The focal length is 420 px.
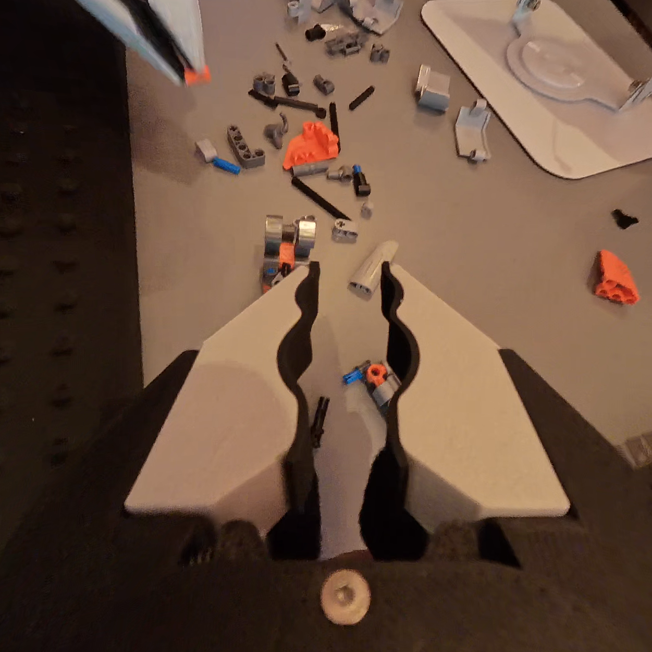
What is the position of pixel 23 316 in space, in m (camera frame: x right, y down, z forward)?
(-0.128, -0.005, 0.189)

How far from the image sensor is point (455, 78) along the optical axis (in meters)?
0.335

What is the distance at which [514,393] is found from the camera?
0.081 meters

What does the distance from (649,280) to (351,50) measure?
0.922 feet

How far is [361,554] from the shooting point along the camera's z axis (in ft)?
0.610

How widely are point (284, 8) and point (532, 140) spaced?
0.761 feet

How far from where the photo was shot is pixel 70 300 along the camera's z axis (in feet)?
0.640

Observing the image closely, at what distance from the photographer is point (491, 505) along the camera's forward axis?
6.3cm

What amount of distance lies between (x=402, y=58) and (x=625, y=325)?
0.269 metres

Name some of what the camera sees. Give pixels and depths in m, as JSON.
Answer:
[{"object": "short black pin", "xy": [320, 416], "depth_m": 0.203}, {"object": "dark dimpled mat", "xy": [12, 240], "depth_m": 0.203}]

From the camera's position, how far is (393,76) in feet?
1.065

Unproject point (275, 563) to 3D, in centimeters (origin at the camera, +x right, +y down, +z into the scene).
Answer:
(-0.6, 2.9, 5.5)

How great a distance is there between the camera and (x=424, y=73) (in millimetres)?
310

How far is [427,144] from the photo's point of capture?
0.980ft

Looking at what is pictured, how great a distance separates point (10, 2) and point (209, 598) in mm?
368
